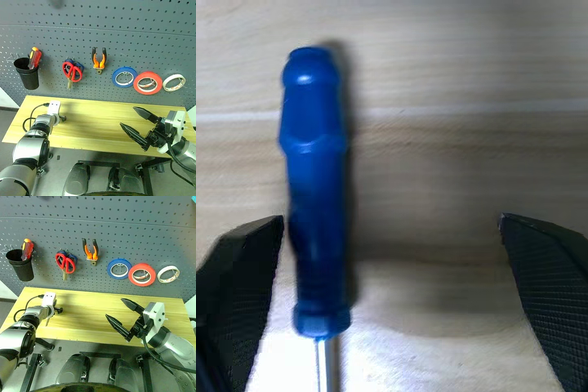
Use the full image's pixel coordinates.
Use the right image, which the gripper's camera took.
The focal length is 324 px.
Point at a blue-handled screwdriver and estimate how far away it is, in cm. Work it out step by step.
Position in the image: (315, 188)
Edge pixels: (311, 46), (317, 374)
Size in the image = √((317 - 311)² + (374 - 46)²) = 328 px
True size ≈ 10.6 cm
Depth = focal length × true size / size in the image = 324 × 10.6 / 328 = 10.5 cm
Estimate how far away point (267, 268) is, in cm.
9.1
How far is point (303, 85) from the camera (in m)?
0.099
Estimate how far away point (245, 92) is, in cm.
12.1
